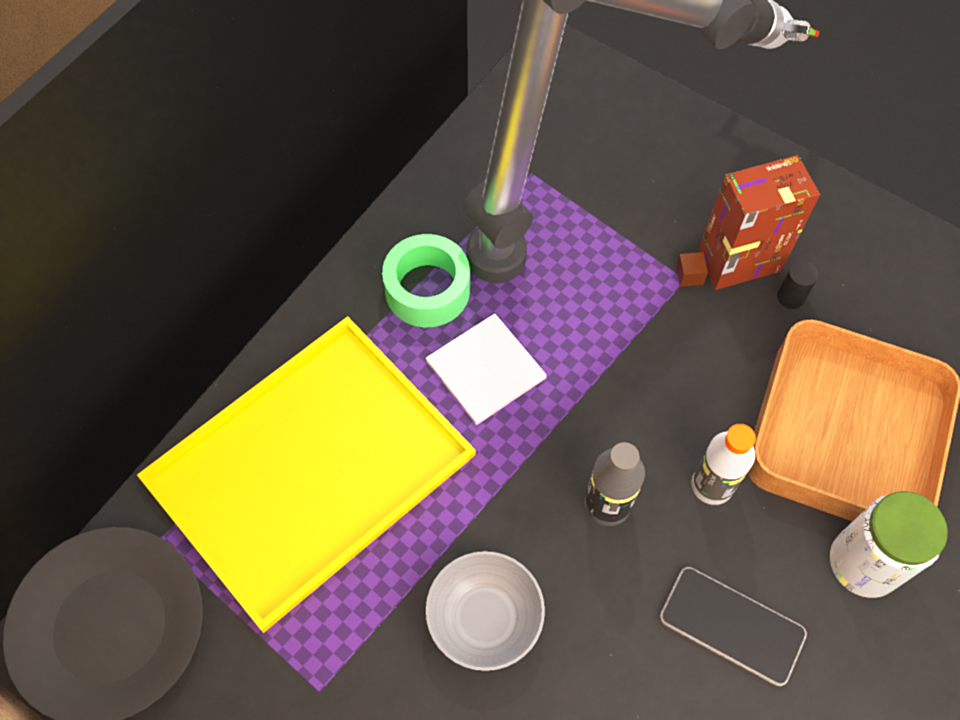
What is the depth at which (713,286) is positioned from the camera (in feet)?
4.562

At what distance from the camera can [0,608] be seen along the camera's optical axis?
1474 millimetres

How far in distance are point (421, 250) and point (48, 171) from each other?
464mm

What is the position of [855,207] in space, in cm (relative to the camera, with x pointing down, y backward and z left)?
(-20.8, -144.8, -51.1)

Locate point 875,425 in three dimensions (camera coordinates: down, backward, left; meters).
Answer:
(0.080, -1.304, -0.485)

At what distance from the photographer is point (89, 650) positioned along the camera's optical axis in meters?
1.179

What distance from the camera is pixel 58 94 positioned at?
41.16 inches

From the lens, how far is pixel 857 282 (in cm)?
139.6

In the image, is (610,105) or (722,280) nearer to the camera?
(722,280)

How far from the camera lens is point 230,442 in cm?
128.9

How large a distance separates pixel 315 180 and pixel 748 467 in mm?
788

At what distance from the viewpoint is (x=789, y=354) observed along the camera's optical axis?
1.346 metres

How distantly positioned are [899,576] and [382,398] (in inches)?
24.51

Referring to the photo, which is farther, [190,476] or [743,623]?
[190,476]

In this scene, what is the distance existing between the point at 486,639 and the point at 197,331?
0.643 m

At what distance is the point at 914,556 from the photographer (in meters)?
1.087

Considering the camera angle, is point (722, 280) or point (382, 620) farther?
point (722, 280)
